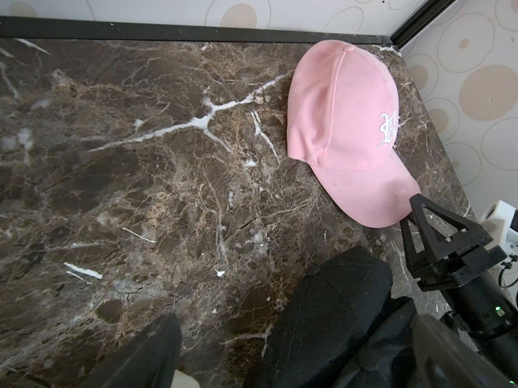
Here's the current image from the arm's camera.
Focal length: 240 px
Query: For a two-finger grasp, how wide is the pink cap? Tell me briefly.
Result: About 14.4 cm, judging by the image.
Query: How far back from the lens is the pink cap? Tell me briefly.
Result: Somewhere near 28.0 cm.
